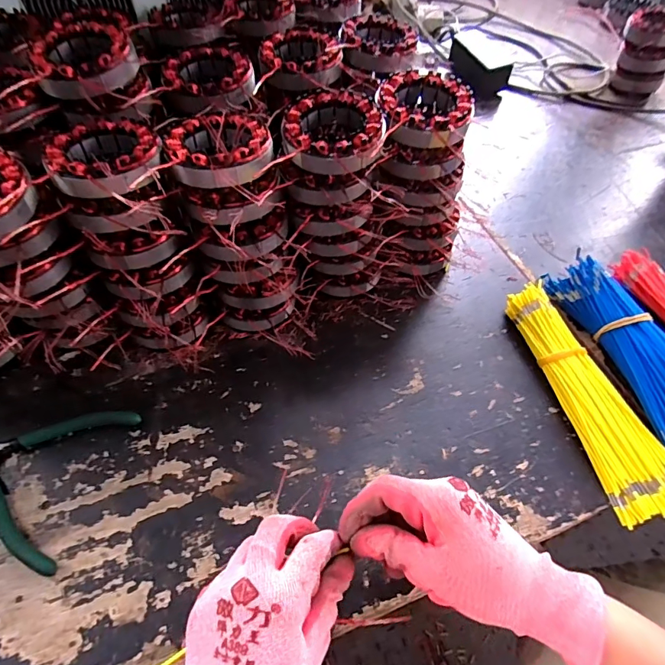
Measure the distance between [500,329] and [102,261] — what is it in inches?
15.81

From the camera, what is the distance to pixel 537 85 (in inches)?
33.11

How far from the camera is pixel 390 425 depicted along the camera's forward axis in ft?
1.36

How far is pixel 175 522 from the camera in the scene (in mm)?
353

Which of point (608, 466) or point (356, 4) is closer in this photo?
point (608, 466)

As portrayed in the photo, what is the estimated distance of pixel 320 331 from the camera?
478 mm

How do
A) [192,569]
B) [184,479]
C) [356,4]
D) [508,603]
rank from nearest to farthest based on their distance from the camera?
[508,603]
[192,569]
[184,479]
[356,4]

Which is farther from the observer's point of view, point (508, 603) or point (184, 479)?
point (184, 479)

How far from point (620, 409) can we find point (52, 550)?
0.49 metres

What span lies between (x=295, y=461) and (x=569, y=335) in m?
0.30

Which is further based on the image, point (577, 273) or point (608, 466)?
point (577, 273)

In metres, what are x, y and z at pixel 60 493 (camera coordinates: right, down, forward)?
(-0.226, 0.133, 0.364)

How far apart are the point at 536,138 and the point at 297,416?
2.039 feet

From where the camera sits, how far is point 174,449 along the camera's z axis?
1.285ft

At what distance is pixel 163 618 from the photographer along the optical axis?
313 millimetres

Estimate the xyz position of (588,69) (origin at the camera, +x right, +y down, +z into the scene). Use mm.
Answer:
(509, -521, 872)

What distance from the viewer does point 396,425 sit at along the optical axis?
414 millimetres

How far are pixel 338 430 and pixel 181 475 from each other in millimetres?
142

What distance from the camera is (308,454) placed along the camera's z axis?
0.39 metres

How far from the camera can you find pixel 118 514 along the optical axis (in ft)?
1.17

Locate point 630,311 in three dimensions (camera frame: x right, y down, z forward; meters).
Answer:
(0.309, -0.022, 0.455)

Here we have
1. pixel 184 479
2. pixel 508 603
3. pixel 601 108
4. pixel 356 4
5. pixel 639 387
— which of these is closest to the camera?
pixel 508 603

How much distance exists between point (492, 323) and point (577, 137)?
457 millimetres
